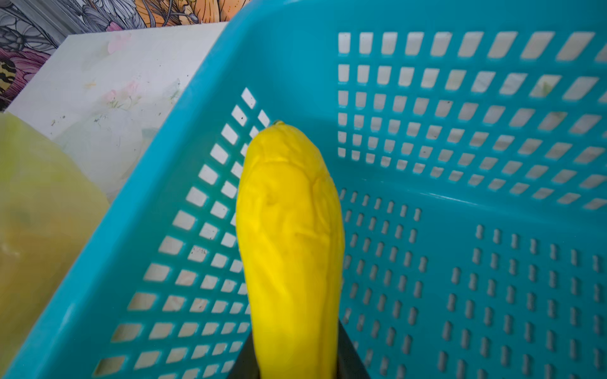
Operator: Does the gap between the lens and the yellow banana at (288,229) exceed 2 inches?
Robot: yes
Operator: Find which of the teal perforated basket at (296,49) and pixel (426,234) lies farther from the camera.
Robot: pixel (426,234)
Operator: Along the viewing direction, how far away is pixel (463,136)?
Robot: 4.4 inches
Operator: What's the range from the camera to pixel (249,268)?
Robot: 2.8 inches
Operator: Quick one: depth of pixel (375,338)?
Robot: 5.1 inches
Operator: the camera and pixel (125,141) more than 6 inches apart?
Robot: yes
Operator: is the camera less than 2 inches away from pixel (108,260)
Robot: no
